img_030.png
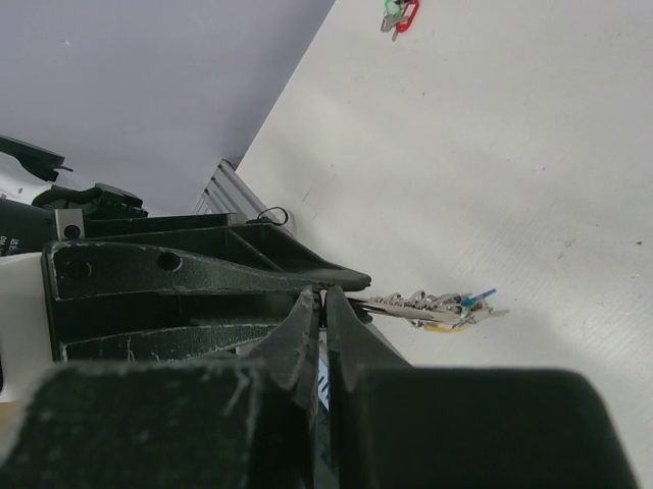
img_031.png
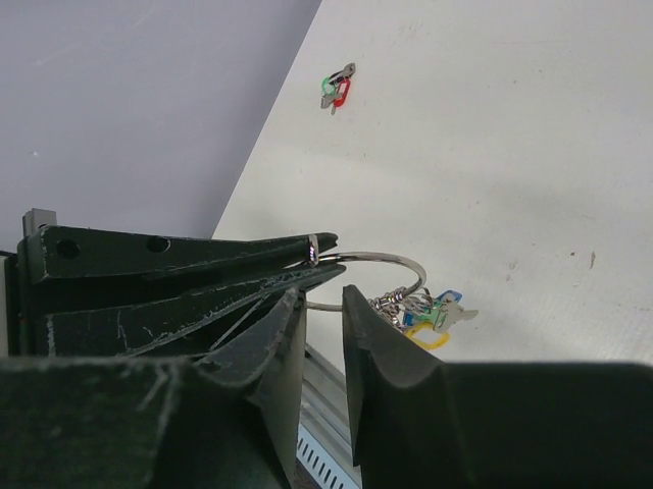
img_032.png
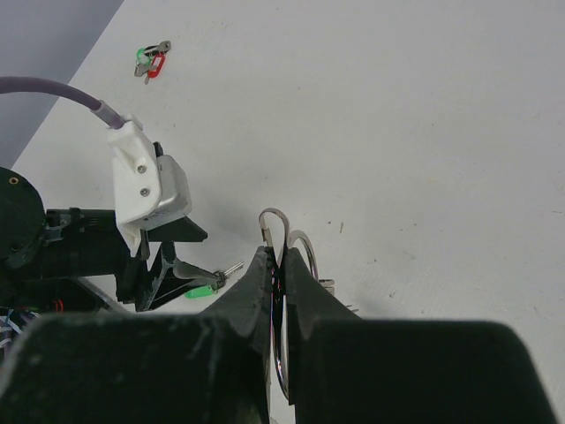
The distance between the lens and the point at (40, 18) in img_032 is 63.3 cm.
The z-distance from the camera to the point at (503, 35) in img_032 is 43.9 cm.
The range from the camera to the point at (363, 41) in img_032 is 49.7 cm.
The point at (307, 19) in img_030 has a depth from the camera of 73.9 cm.
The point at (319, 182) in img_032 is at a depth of 45.1 cm.
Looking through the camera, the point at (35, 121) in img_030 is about 59.7 cm away.
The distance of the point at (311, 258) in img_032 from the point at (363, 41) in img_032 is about 32.6 cm.
